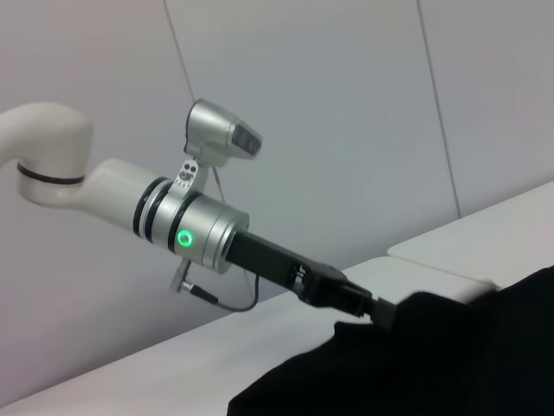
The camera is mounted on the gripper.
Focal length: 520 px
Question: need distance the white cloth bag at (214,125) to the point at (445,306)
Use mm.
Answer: I can't find the white cloth bag in this picture.

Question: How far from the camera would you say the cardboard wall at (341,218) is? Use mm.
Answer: The camera can't see the cardboard wall from here.

Question: Point to the grey wall, then give the depth in mm.
Answer: (329,104), 827 millimetres

Question: Kindly provide the distance between the point at (324,140) and the point at (151,268). Use mm.
Answer: 329 millimetres

Question: how far between the point at (332,236) and the point at (109,293)
Use mm.
Answer: 357 millimetres

